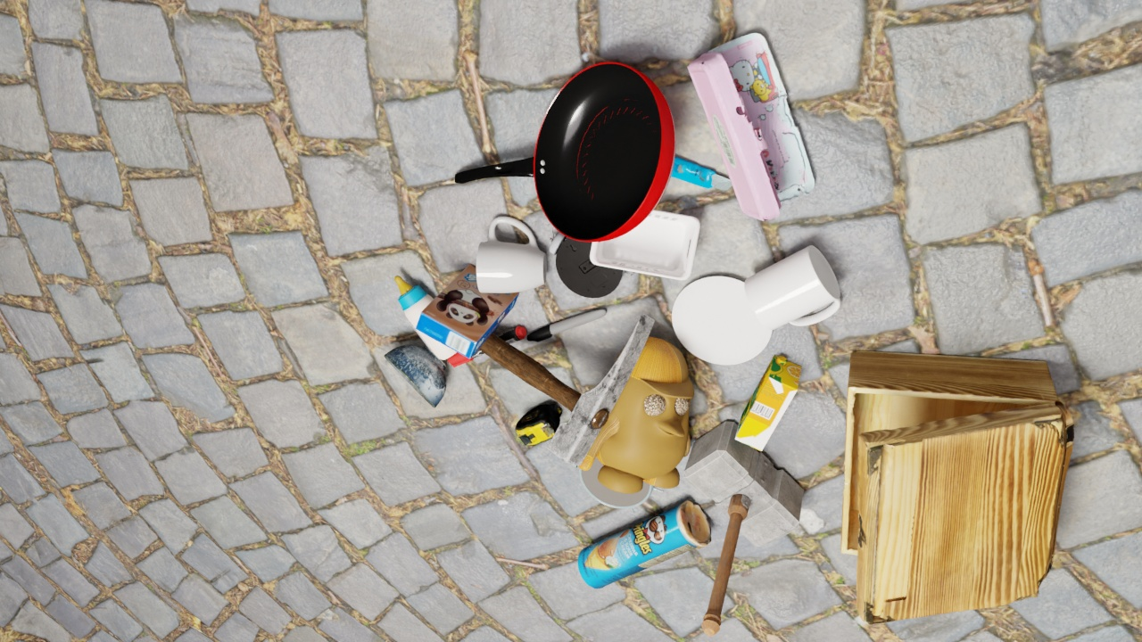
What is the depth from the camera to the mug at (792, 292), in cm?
102.5
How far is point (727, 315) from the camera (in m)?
1.099
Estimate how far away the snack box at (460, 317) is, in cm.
114.7
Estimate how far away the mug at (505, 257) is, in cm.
113.9
